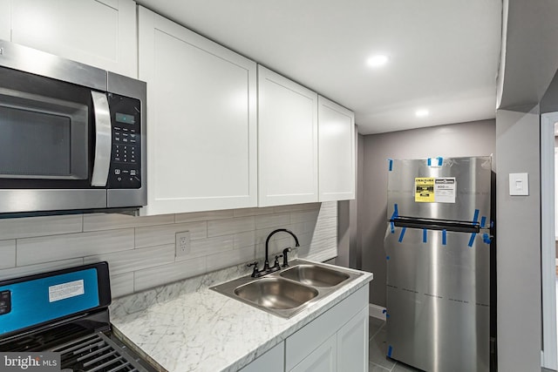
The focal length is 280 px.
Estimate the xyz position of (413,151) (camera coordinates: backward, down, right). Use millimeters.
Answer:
(-3105, -391, 1510)

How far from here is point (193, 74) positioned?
3.96ft

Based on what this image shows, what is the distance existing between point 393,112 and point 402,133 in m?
0.80

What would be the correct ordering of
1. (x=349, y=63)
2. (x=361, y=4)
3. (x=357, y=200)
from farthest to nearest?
1. (x=357, y=200)
2. (x=349, y=63)
3. (x=361, y=4)

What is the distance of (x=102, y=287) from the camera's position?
1.14 meters

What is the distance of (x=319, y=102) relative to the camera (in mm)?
2014

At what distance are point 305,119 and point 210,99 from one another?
77 centimetres

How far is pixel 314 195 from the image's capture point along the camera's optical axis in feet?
6.44

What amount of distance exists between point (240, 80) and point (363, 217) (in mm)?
2538

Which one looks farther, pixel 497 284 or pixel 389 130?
pixel 389 130

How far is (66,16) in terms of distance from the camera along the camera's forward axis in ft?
2.84

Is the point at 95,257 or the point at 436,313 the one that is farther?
the point at 436,313

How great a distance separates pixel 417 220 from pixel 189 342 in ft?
6.65

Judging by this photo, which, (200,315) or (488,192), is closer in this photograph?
(200,315)

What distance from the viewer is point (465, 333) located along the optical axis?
2.15 meters

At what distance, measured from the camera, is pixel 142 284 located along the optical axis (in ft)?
4.35

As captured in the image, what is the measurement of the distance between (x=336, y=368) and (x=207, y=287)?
838mm

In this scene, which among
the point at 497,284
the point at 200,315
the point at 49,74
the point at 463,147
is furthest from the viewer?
the point at 463,147

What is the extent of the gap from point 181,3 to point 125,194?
2.45ft

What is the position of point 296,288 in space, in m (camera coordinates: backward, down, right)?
(-1.74, 0.65, 0.11)

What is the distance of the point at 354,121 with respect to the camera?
104 inches

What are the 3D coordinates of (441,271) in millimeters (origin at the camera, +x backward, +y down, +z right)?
(-2229, 687, 1308)

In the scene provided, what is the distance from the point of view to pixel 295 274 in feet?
6.75
